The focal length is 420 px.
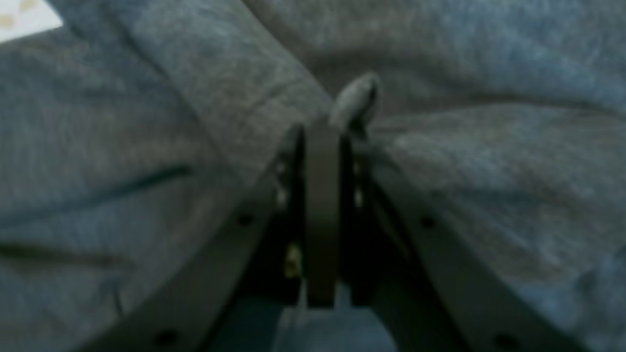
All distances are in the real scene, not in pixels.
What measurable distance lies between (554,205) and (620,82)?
52mm

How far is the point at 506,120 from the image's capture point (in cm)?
15.1

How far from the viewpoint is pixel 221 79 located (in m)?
0.157

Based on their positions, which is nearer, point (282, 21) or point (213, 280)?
point (213, 280)

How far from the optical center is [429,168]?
0.487 feet

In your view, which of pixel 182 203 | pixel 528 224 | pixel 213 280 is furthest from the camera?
pixel 182 203

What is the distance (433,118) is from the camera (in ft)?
0.517

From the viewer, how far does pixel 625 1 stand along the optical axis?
0.157m

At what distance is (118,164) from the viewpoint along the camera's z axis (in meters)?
0.183

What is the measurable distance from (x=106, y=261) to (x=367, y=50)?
0.159 m

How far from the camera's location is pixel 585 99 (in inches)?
5.89

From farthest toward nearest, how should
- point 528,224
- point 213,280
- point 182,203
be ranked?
point 182,203 → point 528,224 → point 213,280

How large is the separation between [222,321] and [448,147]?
0.111 m

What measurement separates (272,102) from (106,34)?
7.9 centimetres

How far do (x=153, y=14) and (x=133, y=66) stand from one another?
0.079ft

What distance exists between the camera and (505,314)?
0.196 feet

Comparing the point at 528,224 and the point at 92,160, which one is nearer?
the point at 528,224

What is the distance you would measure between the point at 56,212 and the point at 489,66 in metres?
0.206

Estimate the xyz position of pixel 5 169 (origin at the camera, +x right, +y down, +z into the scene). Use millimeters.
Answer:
(-148, -3, 210)

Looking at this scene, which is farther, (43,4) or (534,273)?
(43,4)

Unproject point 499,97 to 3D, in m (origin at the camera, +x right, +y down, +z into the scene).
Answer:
(0.070, -0.029, 0.155)

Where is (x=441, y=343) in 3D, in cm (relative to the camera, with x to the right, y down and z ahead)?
(2.0, 2.7, 6.5)

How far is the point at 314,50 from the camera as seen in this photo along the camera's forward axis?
0.176 m
